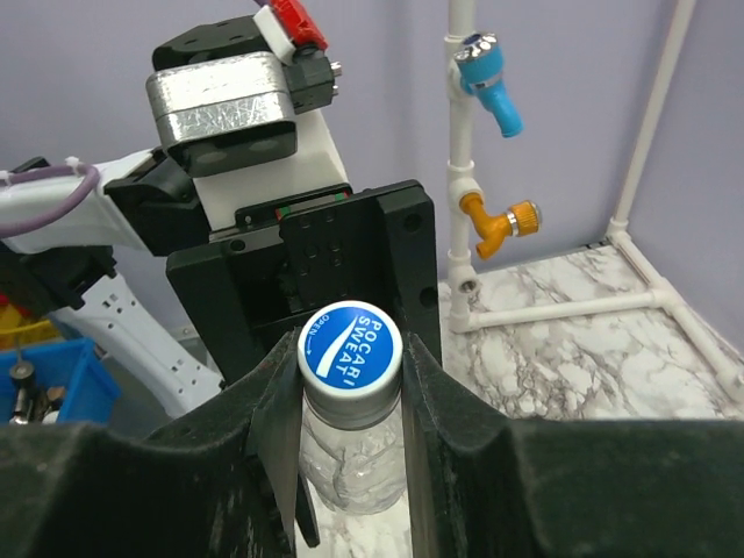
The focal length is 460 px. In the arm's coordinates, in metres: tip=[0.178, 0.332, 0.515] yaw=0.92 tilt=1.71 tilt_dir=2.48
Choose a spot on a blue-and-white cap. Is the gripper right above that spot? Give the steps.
Blue-and-white cap: at (350, 357)
Spot straight below the gripper: (357, 342)
Offset right in the image: about 0.001 m
Offset up in the image: about -0.021 m
Image right, in the arm's axes = (cos(yaw), sin(yaw)) = (cos(0.92), sin(0.92)) = (0.606, 0.796)
Image up, in the arm's axes = (-sin(yaw), cos(yaw)) = (-0.796, 0.606)
Move = offset right * image right + offset up * image up = 0.001 * (0.606, 0.796) + (-0.021) * (-0.796, 0.606) = (0.017, -0.012) m
New position = tip + move = (0.178, 0.332) + (0.017, -0.012) = (0.195, 0.320) m
Distance to move = sqrt(0.017^2 + (-0.012)^2) = 0.021 m
Lined up (within 0.02 m)? 0.021 >= 0.02, so no
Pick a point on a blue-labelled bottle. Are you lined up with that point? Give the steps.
Blue-labelled bottle: at (352, 458)
Spot straight below the gripper: (357, 342)
Offset right in the image: about -0.003 m
Offset up in the image: about -0.025 m
Image right, in the arm's axes = (cos(yaw), sin(yaw)) = (cos(0.92), sin(0.92)) = (0.606, 0.796)
Image up, in the arm's axes = (-sin(yaw), cos(yaw)) = (-0.796, 0.606)
Move = offset right * image right + offset up * image up = -0.003 * (0.606, 0.796) + (-0.025) * (-0.796, 0.606) = (0.018, -0.018) m
New position = tip + move = (0.178, 0.332) + (0.018, -0.018) = (0.196, 0.314) m
Distance to move = sqrt(0.018^2 + (-0.018)^2) = 0.025 m
Lined up (within 0.02 m)? 0.025 >= 0.02, so no
